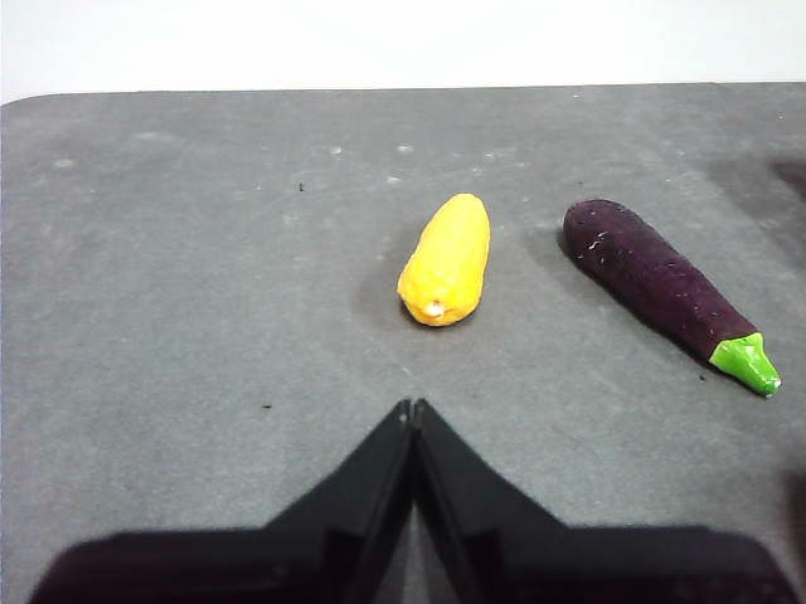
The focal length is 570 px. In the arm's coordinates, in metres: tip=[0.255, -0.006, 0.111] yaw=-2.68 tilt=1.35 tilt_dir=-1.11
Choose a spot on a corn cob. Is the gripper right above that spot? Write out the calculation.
Corn cob: pixel (447, 261)
Going straight down, the gripper lands: below the picture
Gap right in the picture ≈ 0.019 m
Gap up in the picture ≈ 0.174 m
Picture right, in the arm's axes = (cos(yaw), sin(yaw)) = (cos(-2.68), sin(-2.68)) = (-0.895, -0.445)
Picture up, in the arm's axes = (-sin(yaw), cos(yaw)) = (0.445, -0.895)
Move = gap right * picture right + gap up * picture up = 0.019 * (-0.895, -0.445) + 0.174 * (0.445, -0.895) = (0.060, -0.164) m
New position = tip + move = (0.255, -0.006) + (0.060, -0.164) = (0.315, -0.170) m
Length of the move = sqrt(0.060^2 + (-0.164)^2) = 0.175 m
Lined up (within 0.02 m)? 0.175 >= 0.02, so no
